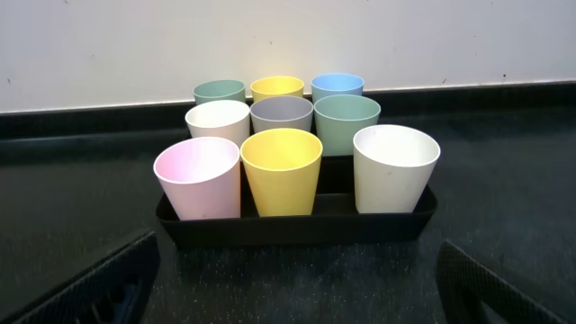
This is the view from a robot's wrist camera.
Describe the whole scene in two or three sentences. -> A black tray on a dark, shiny surface holds three rows of cups in pink, yellow, white, grey, green and blue. Behind it is a plain pale wall with a dark strip along its base. Dark gripper fingers show at the lower left and lower right edges of the picture.
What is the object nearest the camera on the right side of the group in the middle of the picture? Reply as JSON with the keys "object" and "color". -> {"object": "cup", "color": "white"}
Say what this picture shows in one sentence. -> Nine cups in various colours stand in three rows in a black tray on a dark surface.
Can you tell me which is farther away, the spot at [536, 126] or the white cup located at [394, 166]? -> spot at [536, 126]
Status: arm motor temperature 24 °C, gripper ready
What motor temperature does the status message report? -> 24 °C
